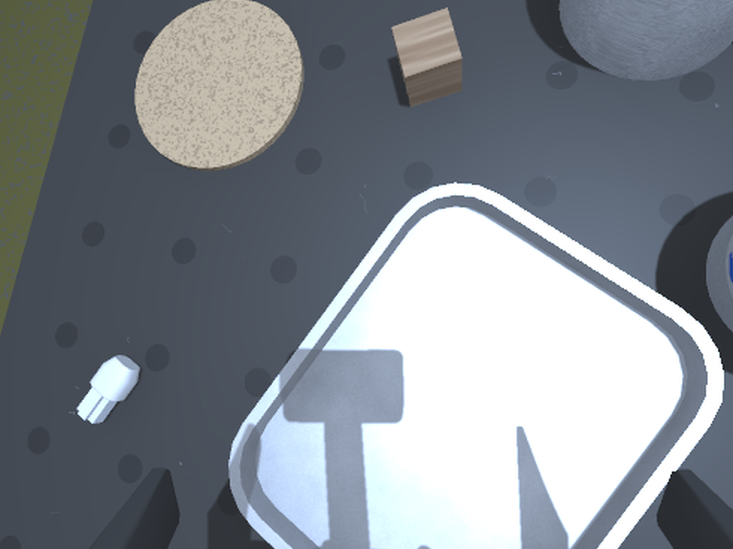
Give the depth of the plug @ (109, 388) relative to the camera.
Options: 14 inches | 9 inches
9 inches
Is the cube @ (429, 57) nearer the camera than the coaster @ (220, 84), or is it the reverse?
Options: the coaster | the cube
the cube
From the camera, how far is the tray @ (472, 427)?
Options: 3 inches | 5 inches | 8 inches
8 inches
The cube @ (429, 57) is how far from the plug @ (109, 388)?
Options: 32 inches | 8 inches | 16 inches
8 inches
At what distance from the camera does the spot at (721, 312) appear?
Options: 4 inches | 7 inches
7 inches
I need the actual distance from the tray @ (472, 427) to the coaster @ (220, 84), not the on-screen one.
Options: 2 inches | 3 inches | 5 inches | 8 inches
8 inches
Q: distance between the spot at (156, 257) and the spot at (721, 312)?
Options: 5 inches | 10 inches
10 inches
